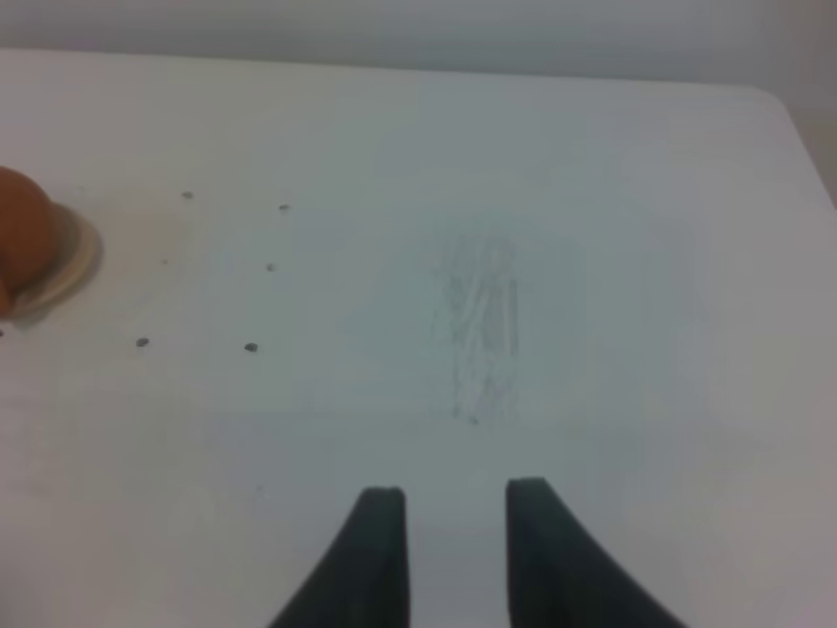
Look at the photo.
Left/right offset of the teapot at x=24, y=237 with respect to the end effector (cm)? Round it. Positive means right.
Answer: -23
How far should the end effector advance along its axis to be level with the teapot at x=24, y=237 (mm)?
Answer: 363
